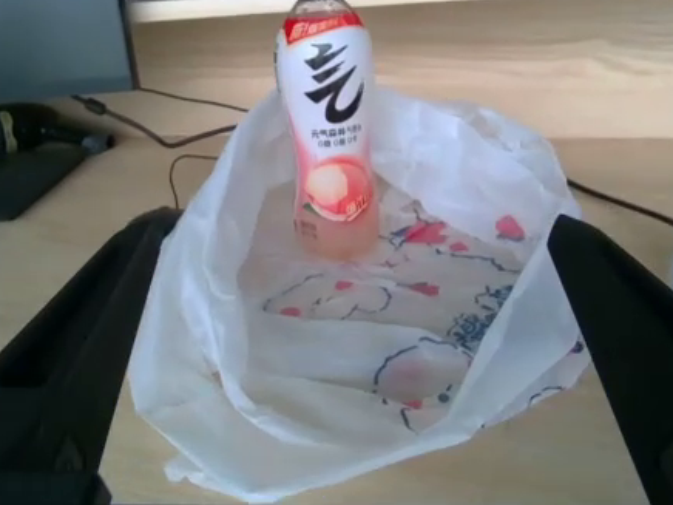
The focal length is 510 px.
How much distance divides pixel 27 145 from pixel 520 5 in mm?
630

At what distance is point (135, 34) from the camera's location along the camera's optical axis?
0.609 m

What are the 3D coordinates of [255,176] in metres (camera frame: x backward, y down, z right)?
(-0.390, -0.058, -0.063)

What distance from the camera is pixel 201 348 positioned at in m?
0.271

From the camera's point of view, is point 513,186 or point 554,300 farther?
point 513,186

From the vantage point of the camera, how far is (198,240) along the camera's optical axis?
0.305 m

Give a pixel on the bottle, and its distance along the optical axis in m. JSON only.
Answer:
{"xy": [331, 116], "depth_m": 0.333}

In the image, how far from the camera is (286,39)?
1.045 ft

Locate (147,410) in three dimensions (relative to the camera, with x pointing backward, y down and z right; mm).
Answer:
(-240, 76, -91)

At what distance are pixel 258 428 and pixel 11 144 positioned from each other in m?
0.615

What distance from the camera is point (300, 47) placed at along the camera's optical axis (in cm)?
31.5

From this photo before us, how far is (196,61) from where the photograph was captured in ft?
2.022

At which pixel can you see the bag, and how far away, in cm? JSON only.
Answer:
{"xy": [290, 380], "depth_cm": 27.5}

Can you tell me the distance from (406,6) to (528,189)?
10.85 inches

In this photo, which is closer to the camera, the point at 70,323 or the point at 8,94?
the point at 70,323

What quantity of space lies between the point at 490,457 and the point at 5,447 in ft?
0.753

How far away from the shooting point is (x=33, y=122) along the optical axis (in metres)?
0.662

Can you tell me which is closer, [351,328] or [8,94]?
[351,328]

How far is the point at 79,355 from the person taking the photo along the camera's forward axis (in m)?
0.078
